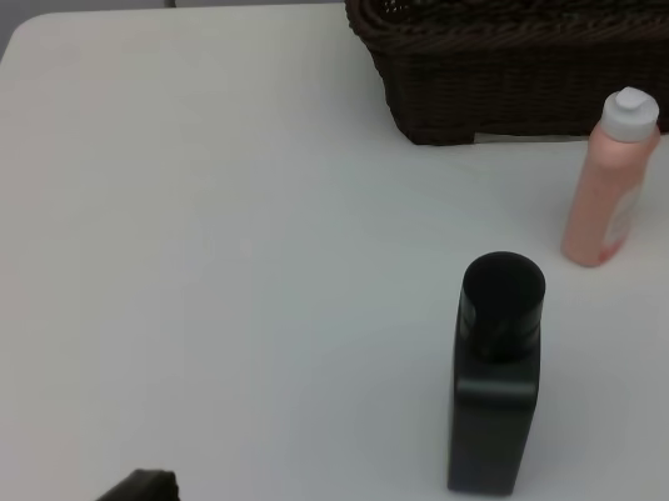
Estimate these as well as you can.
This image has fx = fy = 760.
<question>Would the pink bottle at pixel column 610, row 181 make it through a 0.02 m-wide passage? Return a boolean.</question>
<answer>false</answer>
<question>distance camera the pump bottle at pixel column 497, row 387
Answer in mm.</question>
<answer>About 293 mm from the camera.</answer>
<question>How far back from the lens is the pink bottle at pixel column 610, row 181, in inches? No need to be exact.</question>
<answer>Estimated at 16 in.</answer>
